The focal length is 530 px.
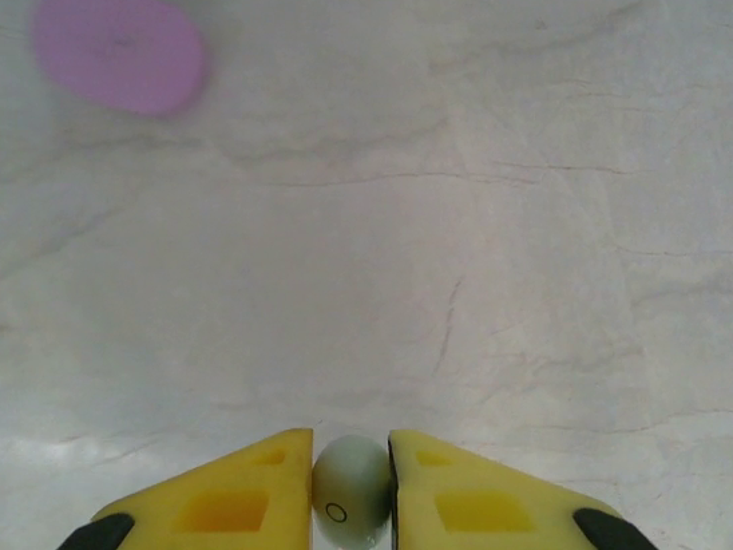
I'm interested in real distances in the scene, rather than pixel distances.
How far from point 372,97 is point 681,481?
0.759 feet

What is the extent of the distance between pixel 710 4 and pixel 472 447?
0.714 feet

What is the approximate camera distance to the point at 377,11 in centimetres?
20.8

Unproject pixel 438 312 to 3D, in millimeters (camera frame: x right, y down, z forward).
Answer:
(31, 16, 231)

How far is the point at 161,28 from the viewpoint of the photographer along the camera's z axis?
0.176 m

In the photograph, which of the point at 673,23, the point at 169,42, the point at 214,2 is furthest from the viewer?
the point at 673,23

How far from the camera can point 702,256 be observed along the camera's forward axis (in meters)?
0.243

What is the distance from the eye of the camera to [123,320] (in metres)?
0.214

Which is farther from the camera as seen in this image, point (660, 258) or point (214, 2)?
point (660, 258)

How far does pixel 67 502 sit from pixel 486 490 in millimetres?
222

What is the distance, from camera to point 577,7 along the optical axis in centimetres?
21.8

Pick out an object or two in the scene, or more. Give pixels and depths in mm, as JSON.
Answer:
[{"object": "pale green earbud", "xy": [352, 503], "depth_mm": 87}, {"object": "pink-purple disc", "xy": [119, 46], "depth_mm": 175}]

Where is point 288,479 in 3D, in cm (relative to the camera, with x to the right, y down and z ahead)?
(-1.1, 2.8, 7.2)

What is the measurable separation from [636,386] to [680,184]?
9.4 cm

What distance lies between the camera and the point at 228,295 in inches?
8.59

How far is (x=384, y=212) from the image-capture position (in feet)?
0.725

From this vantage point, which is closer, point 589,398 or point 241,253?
point 241,253

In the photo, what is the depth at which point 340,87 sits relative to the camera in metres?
0.211
